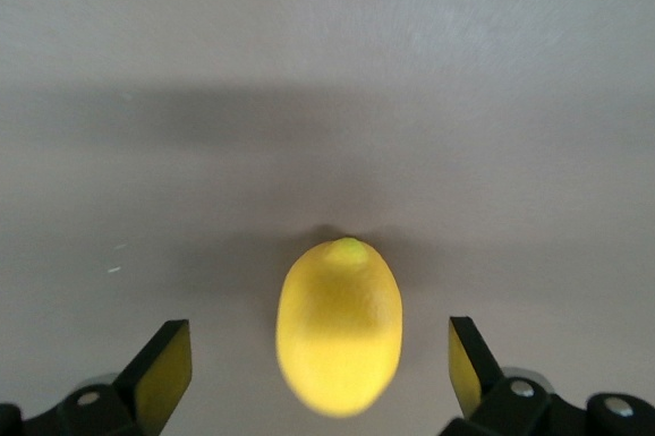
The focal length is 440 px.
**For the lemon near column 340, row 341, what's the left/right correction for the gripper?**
Should be 8 mm right.

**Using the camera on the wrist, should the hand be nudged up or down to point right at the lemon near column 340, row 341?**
Direction: down.

